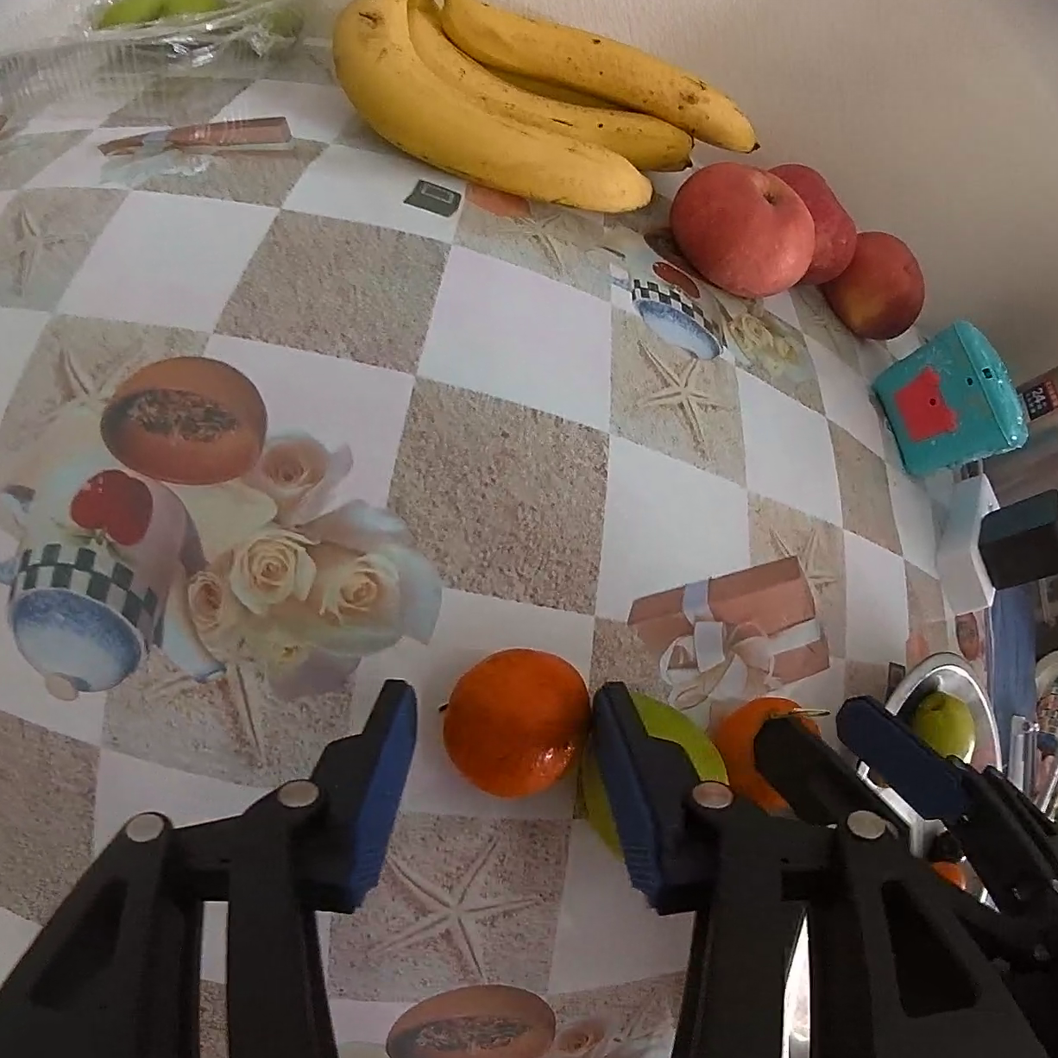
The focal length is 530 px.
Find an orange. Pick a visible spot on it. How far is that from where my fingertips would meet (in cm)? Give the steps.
Where the fingertips would meet: pixel (498, 692), depth ≈ 13.1 cm
Orange: pixel (516, 720), depth ≈ 11.1 cm
Forward = object depth - fingertip depth = 11.1 - 13.1 = -2.0 cm
Right of the fingertips ≈ 0.4 cm
Down from the fingertips ≈ 0.1 cm
Total distance = √(forward² + right² + down²) = √((-2.0)² + 0.4² + 0.1²) = 2.0 cm
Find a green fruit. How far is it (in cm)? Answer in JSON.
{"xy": [664, 723], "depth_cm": 12.6}
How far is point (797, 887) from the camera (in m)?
0.061
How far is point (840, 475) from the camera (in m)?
0.220
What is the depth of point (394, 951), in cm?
11.1
